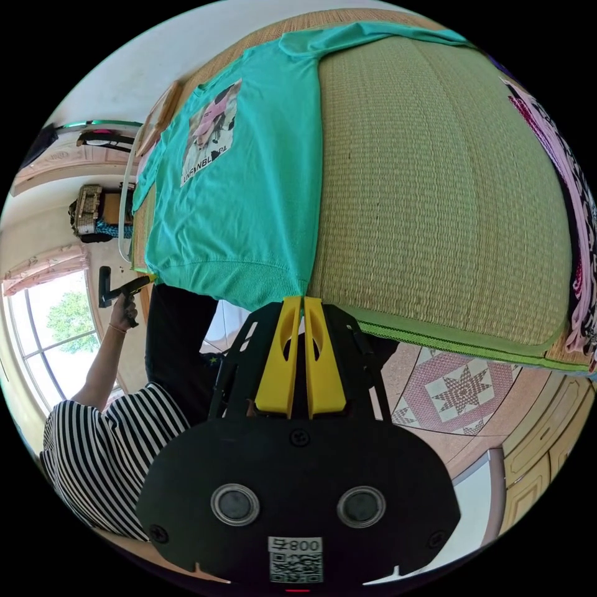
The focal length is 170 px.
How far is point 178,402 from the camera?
353 millimetres

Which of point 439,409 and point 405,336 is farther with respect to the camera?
point 439,409

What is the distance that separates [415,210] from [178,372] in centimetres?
63.6

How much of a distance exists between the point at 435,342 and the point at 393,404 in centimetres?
99.4

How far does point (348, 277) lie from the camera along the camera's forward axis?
21.7 centimetres

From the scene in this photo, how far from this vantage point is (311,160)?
0.190m

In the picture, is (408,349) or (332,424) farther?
(408,349)

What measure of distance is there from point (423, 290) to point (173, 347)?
640 millimetres

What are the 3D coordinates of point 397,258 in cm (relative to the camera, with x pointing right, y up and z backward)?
(11.6, 5.4, -18.4)

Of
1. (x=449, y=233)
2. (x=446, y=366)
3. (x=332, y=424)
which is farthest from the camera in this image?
(x=446, y=366)

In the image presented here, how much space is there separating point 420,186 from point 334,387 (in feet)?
0.772

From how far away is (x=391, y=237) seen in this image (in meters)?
0.183

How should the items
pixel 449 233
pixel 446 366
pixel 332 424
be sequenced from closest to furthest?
1. pixel 332 424
2. pixel 449 233
3. pixel 446 366

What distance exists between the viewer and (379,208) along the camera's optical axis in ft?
0.600

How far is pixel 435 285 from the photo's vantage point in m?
0.166

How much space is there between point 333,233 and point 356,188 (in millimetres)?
70

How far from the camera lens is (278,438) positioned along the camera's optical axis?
0.145 feet

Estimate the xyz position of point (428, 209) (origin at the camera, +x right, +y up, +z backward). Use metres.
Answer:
(0.151, 0.111, -0.154)

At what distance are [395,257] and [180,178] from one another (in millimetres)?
619

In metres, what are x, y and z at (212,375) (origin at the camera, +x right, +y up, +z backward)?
(-0.246, -0.201, -0.430)

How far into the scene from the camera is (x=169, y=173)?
16.04 inches

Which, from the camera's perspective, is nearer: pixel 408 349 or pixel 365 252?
pixel 365 252

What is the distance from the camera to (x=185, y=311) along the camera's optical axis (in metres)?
0.530
